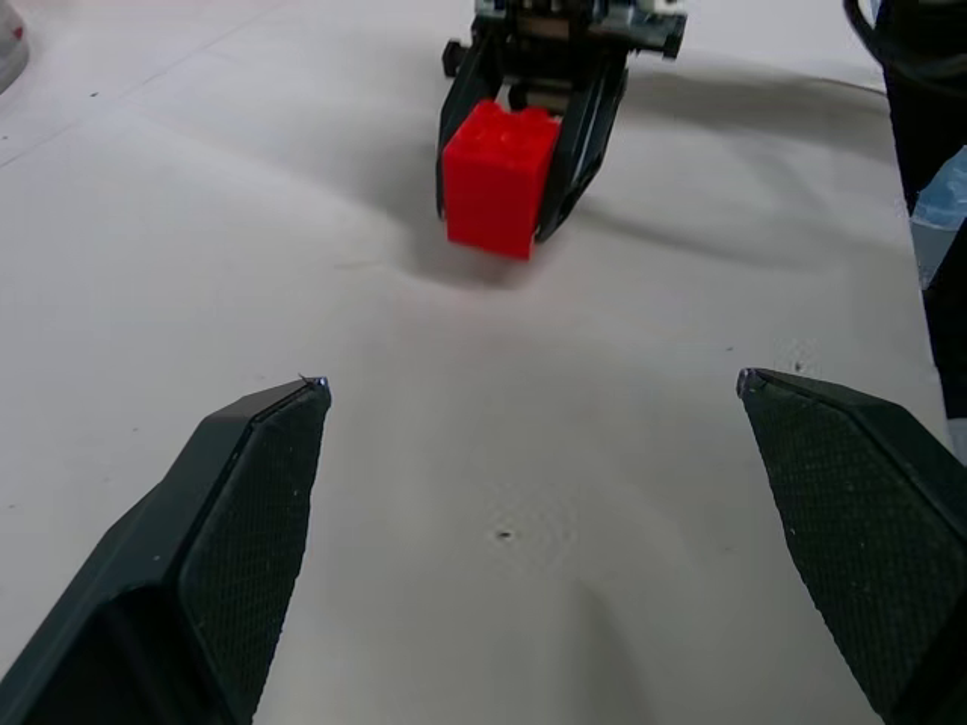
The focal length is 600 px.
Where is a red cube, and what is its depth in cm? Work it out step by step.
Location: (494, 177)
Edge pixels: (476, 249), (508, 110)
Apparent size = √((508 − 476)² + (249 − 110)²) = 143 px
Actual size ≈ 4.6 cm
Depth = focal length × actual size ÷ apparent size = 600 × 4.6 ÷ 143 = 19.3 cm
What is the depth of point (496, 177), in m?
0.183
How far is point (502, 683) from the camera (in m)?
0.133
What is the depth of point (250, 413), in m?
0.078
